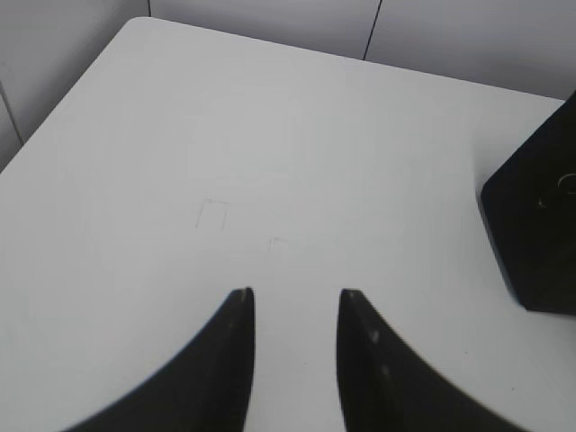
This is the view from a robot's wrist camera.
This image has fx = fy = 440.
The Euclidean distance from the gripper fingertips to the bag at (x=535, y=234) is 13 inches.
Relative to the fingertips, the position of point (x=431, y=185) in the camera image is higher.
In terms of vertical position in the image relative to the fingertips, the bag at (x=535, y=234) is further up.
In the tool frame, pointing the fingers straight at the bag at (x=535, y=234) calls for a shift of 8 inches right and 3 inches down.
